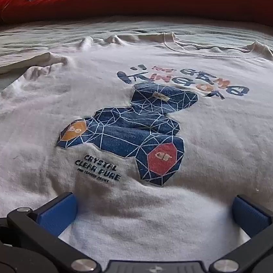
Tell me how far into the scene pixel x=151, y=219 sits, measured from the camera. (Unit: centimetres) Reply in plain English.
The estimated depth of pixel x=151, y=219 from the camera is 12.9 centimetres.

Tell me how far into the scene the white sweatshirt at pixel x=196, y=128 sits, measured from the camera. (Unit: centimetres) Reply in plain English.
The estimated depth of the white sweatshirt at pixel x=196, y=128 from the camera is 18.7 centimetres.

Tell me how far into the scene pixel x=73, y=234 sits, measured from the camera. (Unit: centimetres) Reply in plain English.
The estimated depth of pixel x=73, y=234 from the camera is 12.4 centimetres.

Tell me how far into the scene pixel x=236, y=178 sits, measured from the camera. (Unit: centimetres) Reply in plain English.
The estimated depth of pixel x=236, y=178 from the camera is 14.6 centimetres.

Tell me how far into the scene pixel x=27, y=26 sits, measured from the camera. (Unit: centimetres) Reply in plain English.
The estimated depth of pixel x=27, y=26 from the camera is 75.7 centimetres.

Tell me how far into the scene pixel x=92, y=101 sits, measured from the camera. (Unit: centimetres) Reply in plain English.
The estimated depth of pixel x=92, y=101 from the camera is 23.6 centimetres.

